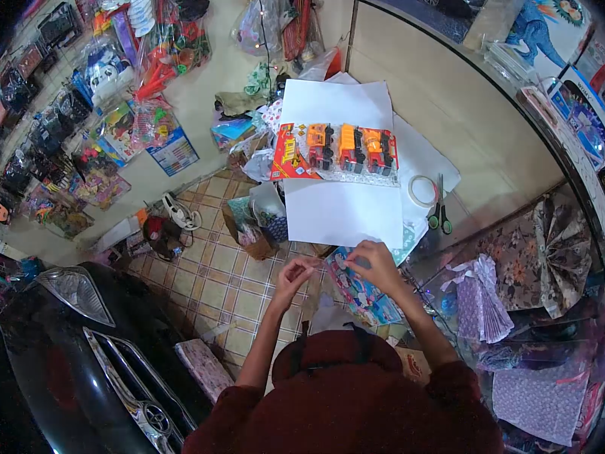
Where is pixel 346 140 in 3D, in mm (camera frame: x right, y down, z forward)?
(104, -208, 525)

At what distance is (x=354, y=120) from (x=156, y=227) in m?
1.372

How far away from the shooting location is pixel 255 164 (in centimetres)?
109.9

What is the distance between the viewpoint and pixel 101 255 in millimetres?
1340

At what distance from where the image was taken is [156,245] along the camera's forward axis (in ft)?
4.536

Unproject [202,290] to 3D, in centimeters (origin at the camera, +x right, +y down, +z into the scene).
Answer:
(-68.4, 43.1, 143.8)

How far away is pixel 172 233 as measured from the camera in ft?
4.759

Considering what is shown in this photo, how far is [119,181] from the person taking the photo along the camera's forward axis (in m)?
1.194

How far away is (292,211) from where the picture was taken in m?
0.640

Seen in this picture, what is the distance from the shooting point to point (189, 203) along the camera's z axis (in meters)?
1.630

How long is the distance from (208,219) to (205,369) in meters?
1.045

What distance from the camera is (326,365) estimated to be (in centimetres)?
37.5

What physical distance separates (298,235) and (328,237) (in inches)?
3.72

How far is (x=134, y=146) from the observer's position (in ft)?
3.167

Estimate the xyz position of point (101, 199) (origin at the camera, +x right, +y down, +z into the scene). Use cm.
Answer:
(-138.1, -18.2, 113.9)

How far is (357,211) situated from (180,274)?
1434 mm

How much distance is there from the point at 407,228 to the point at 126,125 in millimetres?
1354

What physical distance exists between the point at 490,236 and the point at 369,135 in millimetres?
403
